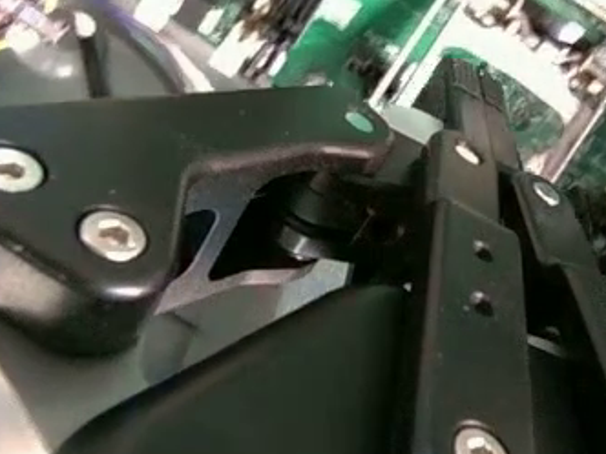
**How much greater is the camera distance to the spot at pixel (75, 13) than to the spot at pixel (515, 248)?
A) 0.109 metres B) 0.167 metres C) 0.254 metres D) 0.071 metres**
A) 0.109 metres

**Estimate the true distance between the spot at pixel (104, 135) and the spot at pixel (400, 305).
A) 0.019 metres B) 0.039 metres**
B) 0.039 metres

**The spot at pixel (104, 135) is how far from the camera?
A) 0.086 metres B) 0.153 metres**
A) 0.086 metres

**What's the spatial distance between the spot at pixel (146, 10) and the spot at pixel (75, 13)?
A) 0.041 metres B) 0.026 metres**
A) 0.041 metres

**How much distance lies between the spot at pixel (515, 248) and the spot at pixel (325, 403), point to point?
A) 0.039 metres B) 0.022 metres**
A) 0.039 metres

